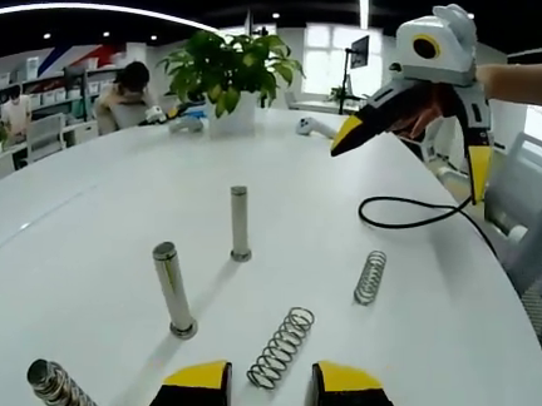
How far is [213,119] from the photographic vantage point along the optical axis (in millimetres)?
711

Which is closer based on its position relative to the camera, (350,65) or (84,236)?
(84,236)

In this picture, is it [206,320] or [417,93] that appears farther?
[417,93]

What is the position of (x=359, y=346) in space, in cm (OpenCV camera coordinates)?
(5.0, 8.0, 12.8)

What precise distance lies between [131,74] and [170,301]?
1642mm

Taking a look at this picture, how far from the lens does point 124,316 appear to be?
14.0 cm

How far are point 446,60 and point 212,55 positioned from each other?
1.892 ft

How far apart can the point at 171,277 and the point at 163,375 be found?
0.175ft

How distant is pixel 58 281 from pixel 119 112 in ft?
4.50

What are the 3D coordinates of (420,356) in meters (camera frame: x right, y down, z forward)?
(0.088, 0.086, 0.117)

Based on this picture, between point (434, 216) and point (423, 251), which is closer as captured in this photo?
point (423, 251)

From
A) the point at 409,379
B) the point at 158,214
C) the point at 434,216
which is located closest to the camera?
the point at 409,379

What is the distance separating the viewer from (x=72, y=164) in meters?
0.54

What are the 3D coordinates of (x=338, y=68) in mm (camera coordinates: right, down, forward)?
(1304, -2757, 4732)

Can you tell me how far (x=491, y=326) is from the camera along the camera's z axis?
0.422 ft

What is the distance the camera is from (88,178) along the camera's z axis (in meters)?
0.41

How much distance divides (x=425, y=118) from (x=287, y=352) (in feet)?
0.98

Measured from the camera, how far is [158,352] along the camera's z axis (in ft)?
0.39

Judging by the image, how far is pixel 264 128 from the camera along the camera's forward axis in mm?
886

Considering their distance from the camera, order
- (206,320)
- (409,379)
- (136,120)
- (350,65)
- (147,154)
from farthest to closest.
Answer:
(350,65)
(136,120)
(147,154)
(206,320)
(409,379)

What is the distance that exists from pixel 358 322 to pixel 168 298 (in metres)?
0.11

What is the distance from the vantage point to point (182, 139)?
0.71 metres

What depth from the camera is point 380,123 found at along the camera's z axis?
0.812ft
